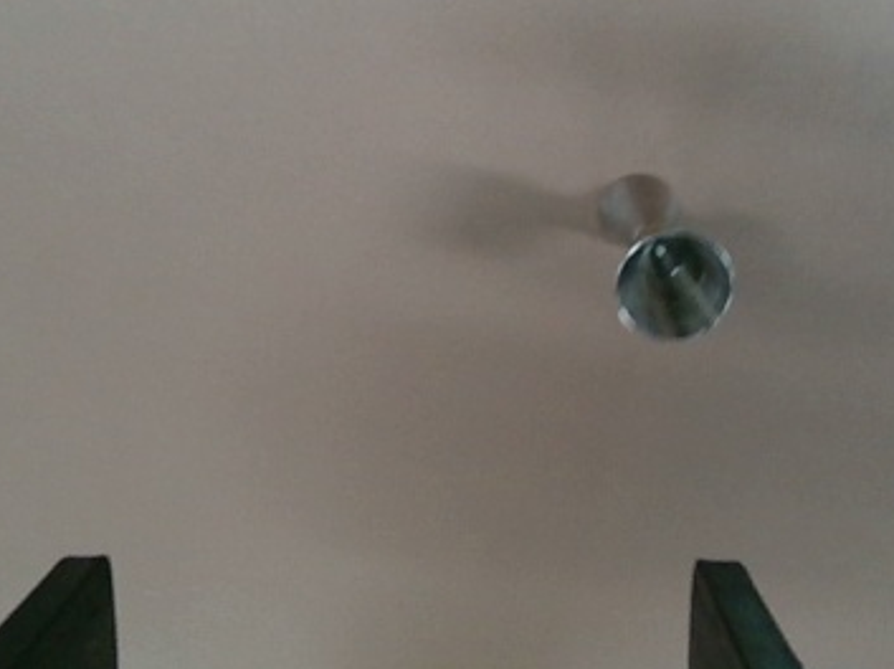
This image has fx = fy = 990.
Give me the range from the camera to the metal jigger. In inches, please. Number only.
Answer:
15.7
Do you need to move left to be aligned with the metal jigger?
Answer:
no
In the wrist camera, up or down from the end effector centerline, how far is the metal jigger (inches)?
Answer:
up: 1.0
